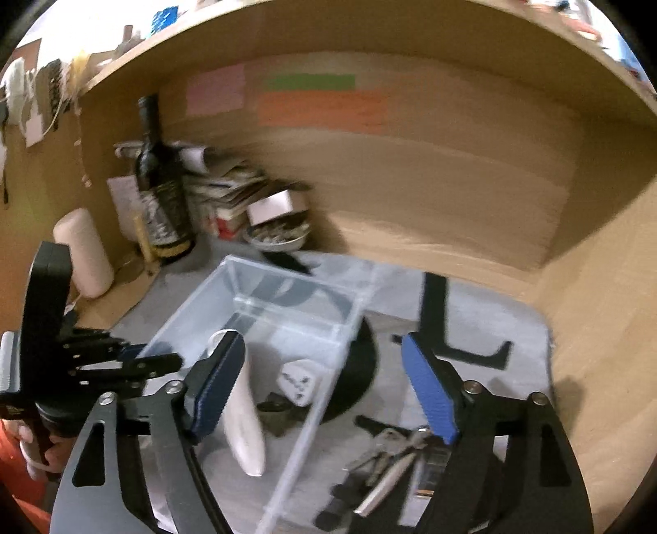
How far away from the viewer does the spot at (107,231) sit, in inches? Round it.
around 14 in
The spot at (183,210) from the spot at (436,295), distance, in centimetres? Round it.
around 39 cm
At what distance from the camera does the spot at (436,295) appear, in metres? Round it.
around 0.34 m
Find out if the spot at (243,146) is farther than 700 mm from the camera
no
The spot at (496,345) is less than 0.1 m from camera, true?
no
